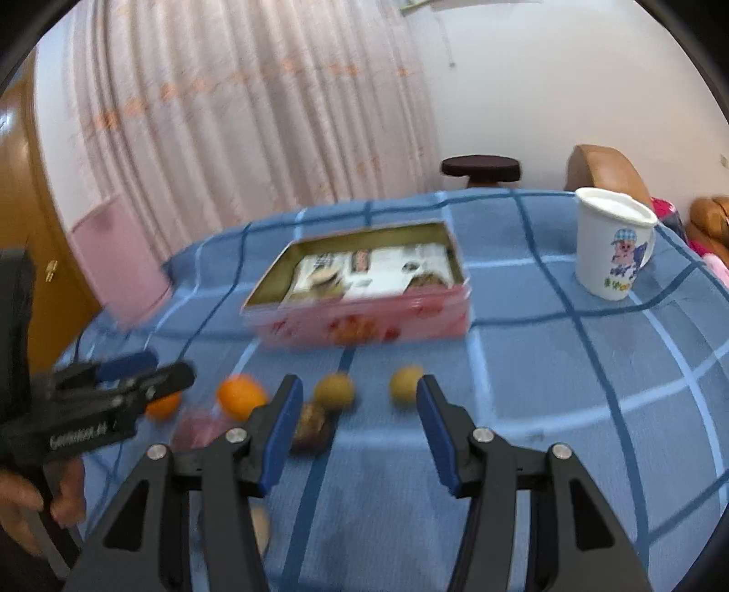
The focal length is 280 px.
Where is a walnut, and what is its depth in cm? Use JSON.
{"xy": [312, 428], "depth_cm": 16.3}
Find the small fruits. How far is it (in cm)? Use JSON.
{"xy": [335, 390], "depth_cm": 18.2}
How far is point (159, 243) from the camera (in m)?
0.877
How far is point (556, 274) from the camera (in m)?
0.253
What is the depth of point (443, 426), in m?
0.078
